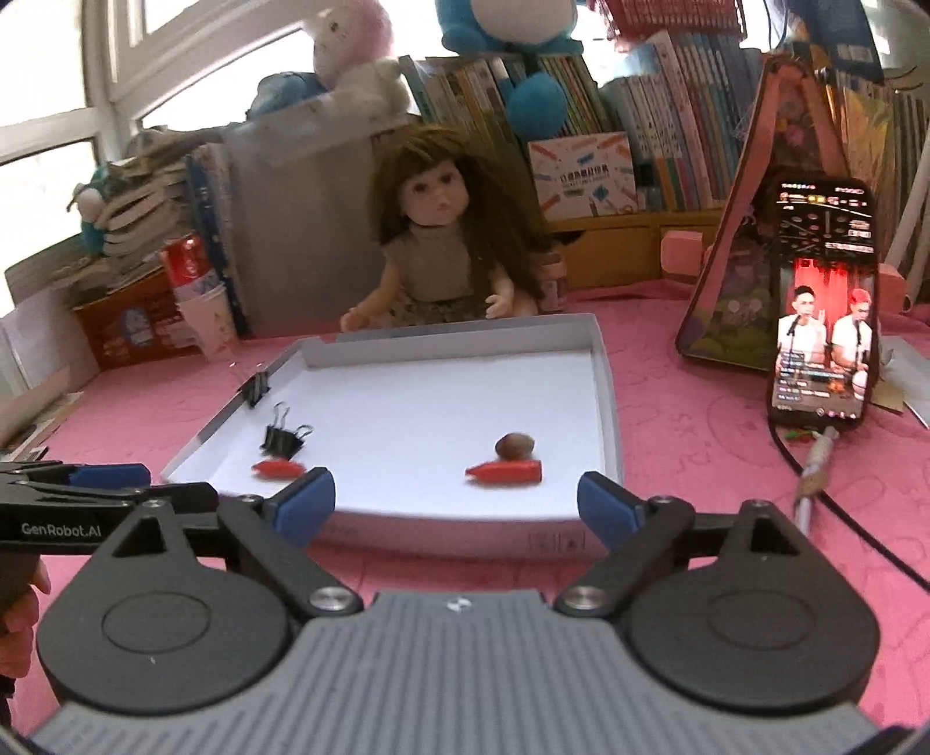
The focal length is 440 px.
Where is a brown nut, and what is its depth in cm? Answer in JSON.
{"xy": [515, 446], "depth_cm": 26.1}
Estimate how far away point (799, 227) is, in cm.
20.4
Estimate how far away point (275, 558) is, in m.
0.065
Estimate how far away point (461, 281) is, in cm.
43.1
